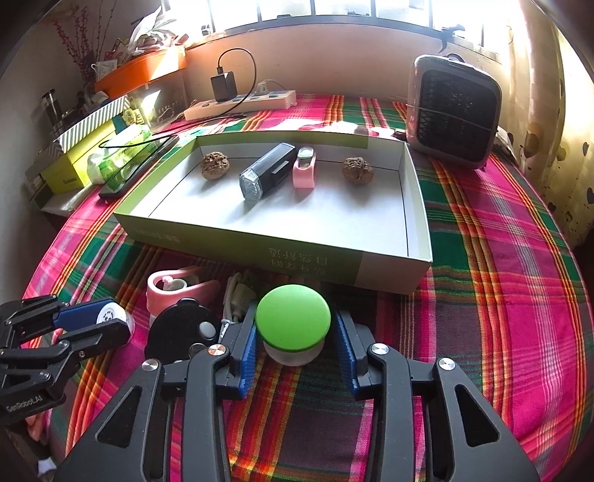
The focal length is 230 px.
Question: What's the camera's distance to the spot at pixel (139, 147) (cm)? Number only.
Answer: 31.3

Question: What's the camera's distance to the spot at pixel (164, 261) (cm)? Number only.
Answer: 16.4

Question: What's the camera's distance to the spot at pixel (403, 190) (cm)? Number only.
Answer: 18.5

Question: What's the camera's distance to the spot at pixel (246, 259) (cm)? Number only.
Answer: 14.3

